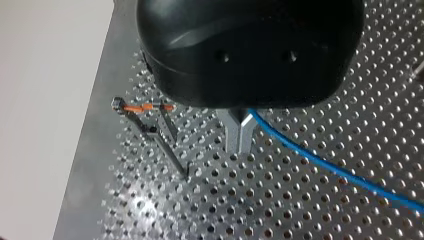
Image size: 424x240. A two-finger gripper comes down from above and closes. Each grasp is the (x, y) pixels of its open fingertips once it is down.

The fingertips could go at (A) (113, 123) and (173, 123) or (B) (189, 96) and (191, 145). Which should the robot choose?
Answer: A

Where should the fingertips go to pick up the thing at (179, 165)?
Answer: [[138, 154], [149, 92]]

